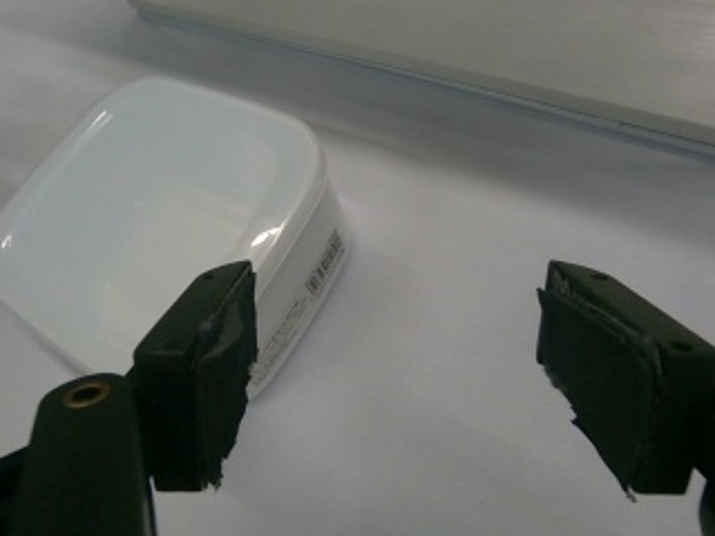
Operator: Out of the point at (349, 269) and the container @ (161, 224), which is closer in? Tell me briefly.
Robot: Should be the container @ (161, 224).
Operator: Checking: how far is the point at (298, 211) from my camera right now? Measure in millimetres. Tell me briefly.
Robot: That's 162 mm.
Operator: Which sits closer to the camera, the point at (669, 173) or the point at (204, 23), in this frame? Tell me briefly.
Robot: Pretty sure it's the point at (669, 173).
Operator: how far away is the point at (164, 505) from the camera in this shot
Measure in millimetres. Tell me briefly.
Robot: Roughly 195 mm from the viewpoint.
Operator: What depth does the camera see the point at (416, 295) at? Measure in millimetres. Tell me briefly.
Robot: About 207 mm from the camera.
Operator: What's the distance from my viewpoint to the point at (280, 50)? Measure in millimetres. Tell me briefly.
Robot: 297 mm or so.
